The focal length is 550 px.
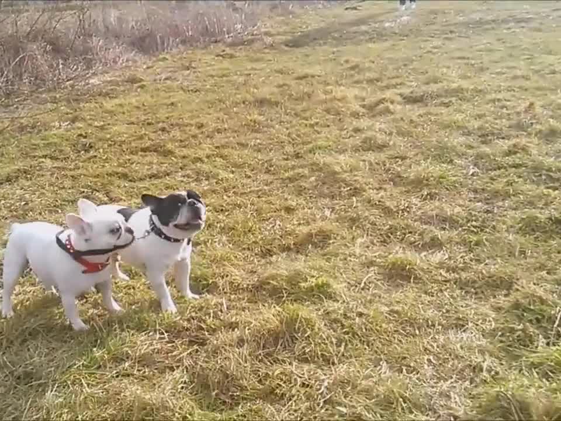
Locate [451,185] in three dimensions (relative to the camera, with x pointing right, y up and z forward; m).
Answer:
(1.50, 0.22, 4.90)

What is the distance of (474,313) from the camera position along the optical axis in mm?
3098

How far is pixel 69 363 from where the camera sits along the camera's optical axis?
2638 mm

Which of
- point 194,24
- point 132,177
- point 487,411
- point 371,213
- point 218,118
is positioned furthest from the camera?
point 194,24

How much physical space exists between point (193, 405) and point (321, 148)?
3985 millimetres

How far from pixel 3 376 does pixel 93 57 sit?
29.7 feet

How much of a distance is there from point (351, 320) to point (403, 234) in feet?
4.23

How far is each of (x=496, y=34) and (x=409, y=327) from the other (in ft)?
37.3

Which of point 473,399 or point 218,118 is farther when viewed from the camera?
point 218,118

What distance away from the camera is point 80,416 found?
234 cm

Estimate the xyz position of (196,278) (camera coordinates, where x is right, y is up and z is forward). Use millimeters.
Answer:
(-543, -437, 3494)

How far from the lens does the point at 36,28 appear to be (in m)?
9.57

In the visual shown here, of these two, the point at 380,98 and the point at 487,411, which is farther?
the point at 380,98

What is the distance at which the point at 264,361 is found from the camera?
2706mm

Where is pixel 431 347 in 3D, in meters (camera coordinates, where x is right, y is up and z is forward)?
(0.76, -0.69, 2.81)

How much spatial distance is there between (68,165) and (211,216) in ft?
7.06

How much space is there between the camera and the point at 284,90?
849cm

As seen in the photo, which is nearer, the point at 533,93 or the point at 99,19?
the point at 533,93

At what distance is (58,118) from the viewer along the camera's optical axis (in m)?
7.31

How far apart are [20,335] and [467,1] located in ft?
64.1

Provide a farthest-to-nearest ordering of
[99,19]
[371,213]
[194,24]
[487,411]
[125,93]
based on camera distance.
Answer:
[194,24] > [99,19] > [125,93] > [371,213] > [487,411]

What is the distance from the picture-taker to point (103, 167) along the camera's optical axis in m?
5.56

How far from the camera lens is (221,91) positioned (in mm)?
8705
